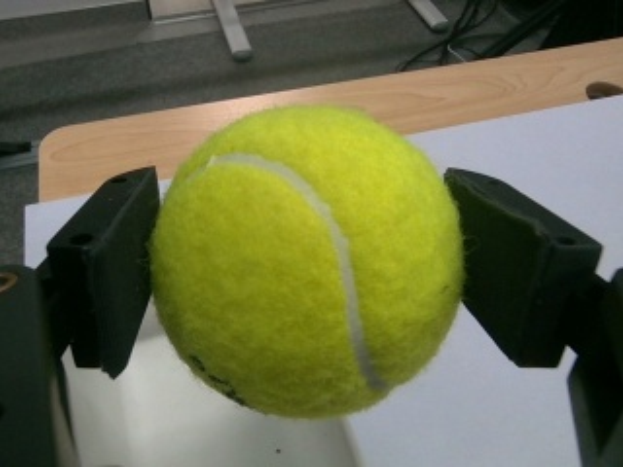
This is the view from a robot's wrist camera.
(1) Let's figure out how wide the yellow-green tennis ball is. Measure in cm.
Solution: 6.7 centimeters
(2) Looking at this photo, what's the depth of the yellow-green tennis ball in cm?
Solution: 7.5 centimeters
